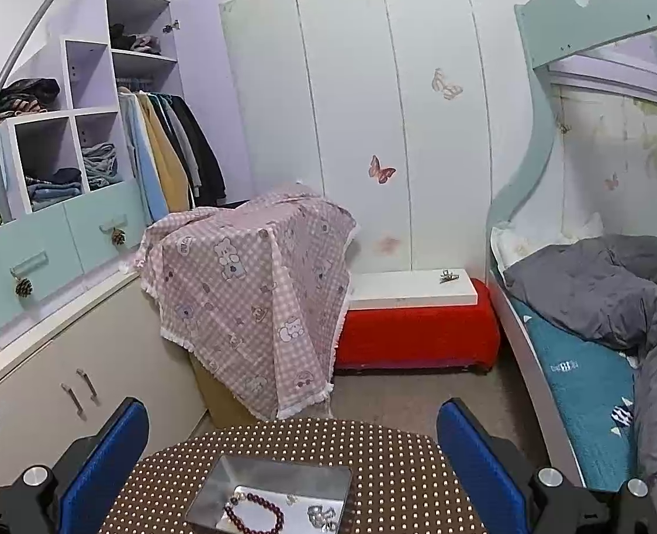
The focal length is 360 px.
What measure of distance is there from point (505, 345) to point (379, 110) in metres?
1.22

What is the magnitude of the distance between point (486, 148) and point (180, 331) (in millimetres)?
1481

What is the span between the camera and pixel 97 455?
0.220 ft

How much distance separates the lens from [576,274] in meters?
1.14

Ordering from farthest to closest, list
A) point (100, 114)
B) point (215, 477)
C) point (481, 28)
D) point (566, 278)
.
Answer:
point (481, 28)
point (566, 278)
point (100, 114)
point (215, 477)

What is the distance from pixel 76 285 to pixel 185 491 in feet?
2.69

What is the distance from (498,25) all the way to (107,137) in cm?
171.8

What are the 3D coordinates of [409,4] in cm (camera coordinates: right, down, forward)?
(39.5, -118.5, 128.6)

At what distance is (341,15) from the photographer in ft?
4.44

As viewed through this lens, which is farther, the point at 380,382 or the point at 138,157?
the point at 380,382

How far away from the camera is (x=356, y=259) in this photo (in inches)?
69.52

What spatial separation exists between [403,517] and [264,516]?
0.485ft

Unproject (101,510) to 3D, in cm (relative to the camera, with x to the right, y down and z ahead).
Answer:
(-5.5, 6.0, 6.1)

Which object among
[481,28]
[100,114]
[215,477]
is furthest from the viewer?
[481,28]

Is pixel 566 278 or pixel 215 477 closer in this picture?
pixel 215 477

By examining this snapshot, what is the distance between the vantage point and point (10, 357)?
57.6 cm

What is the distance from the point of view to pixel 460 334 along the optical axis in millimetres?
1421

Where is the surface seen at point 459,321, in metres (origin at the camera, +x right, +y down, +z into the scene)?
(0.539, 0.214, 1.403)

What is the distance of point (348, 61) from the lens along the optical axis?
1435 millimetres

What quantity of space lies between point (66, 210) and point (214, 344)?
0.66m

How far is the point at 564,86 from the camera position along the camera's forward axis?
1.26 meters

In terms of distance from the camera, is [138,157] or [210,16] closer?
[138,157]

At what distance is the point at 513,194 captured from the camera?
58.89 inches
